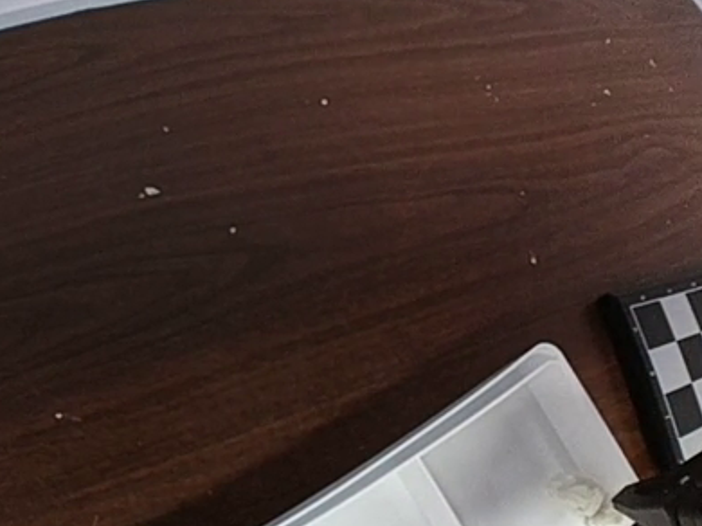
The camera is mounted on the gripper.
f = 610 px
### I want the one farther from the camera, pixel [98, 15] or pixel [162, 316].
pixel [98, 15]

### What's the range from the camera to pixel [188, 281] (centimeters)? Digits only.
32.6

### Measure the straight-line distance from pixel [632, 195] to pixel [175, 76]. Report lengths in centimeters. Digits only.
36.4

